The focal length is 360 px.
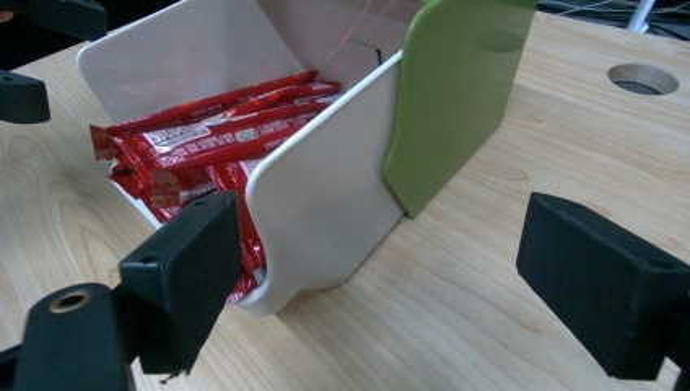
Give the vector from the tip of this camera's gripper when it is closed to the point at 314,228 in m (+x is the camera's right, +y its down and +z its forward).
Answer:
(-0.021, 0.007, 0.030)

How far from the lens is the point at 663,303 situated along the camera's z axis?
0.06 metres

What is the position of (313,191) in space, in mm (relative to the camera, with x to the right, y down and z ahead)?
(-11, -1, 127)

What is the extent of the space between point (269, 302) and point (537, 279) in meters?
0.10

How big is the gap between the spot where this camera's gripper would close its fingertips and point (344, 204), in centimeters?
4.0

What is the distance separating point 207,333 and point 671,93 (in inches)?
14.76

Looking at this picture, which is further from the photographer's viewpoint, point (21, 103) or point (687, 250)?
point (687, 250)

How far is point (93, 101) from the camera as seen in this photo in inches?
13.89

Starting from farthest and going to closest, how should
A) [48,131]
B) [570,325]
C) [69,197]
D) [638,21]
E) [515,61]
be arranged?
[638,21] > [48,131] > [69,197] > [515,61] > [570,325]

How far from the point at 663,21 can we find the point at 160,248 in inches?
86.68

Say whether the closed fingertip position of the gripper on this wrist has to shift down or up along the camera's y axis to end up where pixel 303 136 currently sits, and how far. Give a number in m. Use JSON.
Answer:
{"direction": "up", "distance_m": 0.024}

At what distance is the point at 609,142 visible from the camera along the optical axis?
0.827ft

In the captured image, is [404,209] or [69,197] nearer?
[404,209]

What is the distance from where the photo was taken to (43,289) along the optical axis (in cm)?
21.3

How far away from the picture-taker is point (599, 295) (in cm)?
7.0

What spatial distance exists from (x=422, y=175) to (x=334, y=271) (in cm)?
7.0

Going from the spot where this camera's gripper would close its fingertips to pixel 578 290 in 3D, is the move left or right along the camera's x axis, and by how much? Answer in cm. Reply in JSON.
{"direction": "right", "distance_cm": 4.1}

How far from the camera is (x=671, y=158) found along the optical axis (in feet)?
0.78

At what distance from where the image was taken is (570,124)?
0.27m

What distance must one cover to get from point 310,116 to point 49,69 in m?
0.40

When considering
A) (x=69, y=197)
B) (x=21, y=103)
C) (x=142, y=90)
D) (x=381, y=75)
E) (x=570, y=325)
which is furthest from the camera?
(x=69, y=197)

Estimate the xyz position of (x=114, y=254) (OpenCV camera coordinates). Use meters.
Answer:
(-0.147, 0.038, 0.225)

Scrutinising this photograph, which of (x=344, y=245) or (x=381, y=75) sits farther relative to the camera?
(x=344, y=245)

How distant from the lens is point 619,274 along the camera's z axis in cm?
6.5

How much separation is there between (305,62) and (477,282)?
7.35 inches

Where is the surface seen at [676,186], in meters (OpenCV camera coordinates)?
(0.209, -0.005, 0.221)

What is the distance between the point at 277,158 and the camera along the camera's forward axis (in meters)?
0.10
